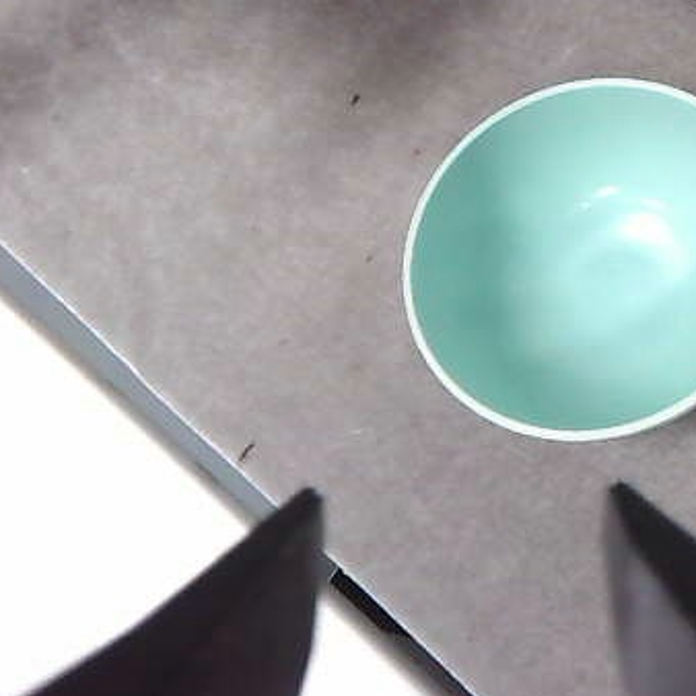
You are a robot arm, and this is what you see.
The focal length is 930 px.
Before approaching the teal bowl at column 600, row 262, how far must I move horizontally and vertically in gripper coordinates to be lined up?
0.051 m right / 0.040 m down

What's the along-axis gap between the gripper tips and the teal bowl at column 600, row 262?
0.217 m

